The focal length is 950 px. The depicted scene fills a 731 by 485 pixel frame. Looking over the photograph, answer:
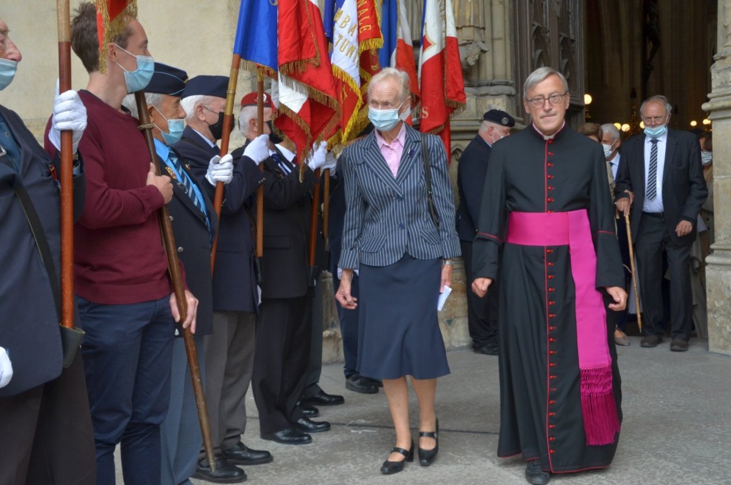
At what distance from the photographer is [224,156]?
418 cm

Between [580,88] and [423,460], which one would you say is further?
[580,88]

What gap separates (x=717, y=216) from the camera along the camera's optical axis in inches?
282

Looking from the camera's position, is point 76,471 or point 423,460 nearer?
point 76,471

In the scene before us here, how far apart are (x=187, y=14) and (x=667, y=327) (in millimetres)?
5282

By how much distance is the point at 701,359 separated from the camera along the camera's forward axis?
705 centimetres

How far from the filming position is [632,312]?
828cm

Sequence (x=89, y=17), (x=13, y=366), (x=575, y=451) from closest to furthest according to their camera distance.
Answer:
(x=13, y=366) → (x=89, y=17) → (x=575, y=451)

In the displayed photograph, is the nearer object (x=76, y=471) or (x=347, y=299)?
(x=76, y=471)

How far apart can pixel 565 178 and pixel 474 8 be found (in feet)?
12.9

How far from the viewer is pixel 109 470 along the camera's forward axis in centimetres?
321

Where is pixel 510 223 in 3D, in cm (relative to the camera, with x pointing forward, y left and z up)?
(452, -69, 9)

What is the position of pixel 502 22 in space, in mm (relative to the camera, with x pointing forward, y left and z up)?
(8219, -1179, 1890)

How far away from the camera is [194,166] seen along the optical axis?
14.1 feet

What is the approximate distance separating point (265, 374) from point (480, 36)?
4.26 m

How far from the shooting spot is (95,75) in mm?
3162

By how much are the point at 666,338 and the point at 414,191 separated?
4369 millimetres

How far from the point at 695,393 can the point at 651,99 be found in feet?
9.89

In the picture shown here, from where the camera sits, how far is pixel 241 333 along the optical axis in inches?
180

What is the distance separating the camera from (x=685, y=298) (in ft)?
25.1

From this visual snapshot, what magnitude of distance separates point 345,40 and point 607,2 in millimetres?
16216

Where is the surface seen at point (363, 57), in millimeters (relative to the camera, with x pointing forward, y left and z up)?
(5699, 9, 1103)

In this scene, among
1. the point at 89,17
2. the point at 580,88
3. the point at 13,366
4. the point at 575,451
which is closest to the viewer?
the point at 13,366
